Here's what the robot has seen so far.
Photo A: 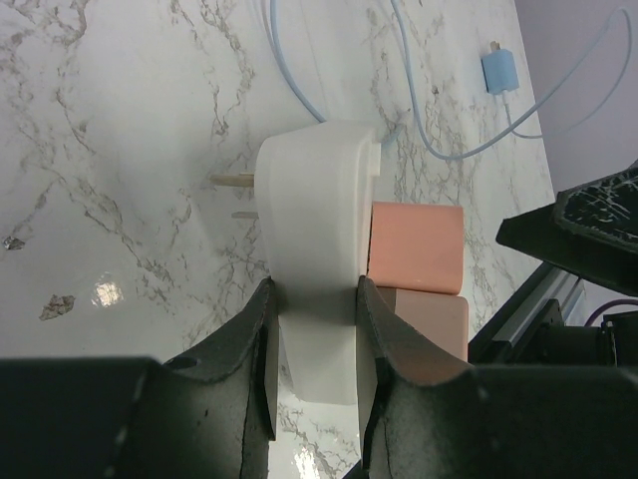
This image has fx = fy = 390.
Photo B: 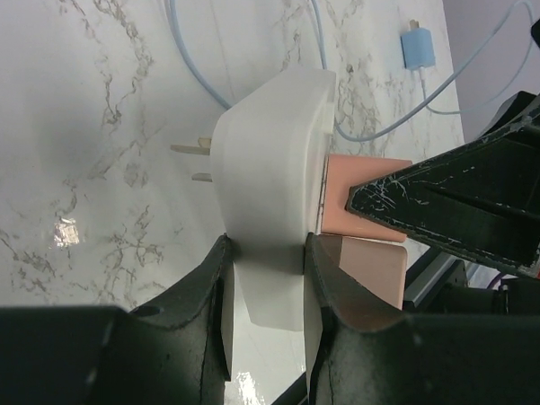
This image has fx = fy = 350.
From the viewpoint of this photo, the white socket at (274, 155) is 11 centimetres away.
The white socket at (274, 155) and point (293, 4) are 23 centimetres apart.
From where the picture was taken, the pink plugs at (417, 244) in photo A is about 17 centimetres away.
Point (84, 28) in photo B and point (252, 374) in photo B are 22 centimetres apart.
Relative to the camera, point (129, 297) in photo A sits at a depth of 15 centimetres.
